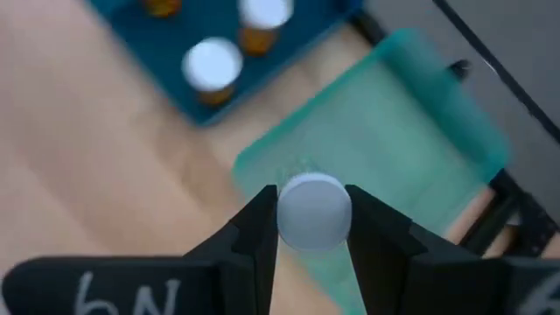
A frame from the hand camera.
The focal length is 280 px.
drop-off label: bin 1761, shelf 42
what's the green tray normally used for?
it's normally used for holding or carrying small items.
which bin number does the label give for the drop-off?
bin 1761
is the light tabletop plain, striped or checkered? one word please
plain
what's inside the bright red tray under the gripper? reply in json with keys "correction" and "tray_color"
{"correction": "the tray under the gripper isn't red, it's green", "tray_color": "green"}
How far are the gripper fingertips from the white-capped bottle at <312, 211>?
1.7 centimetres
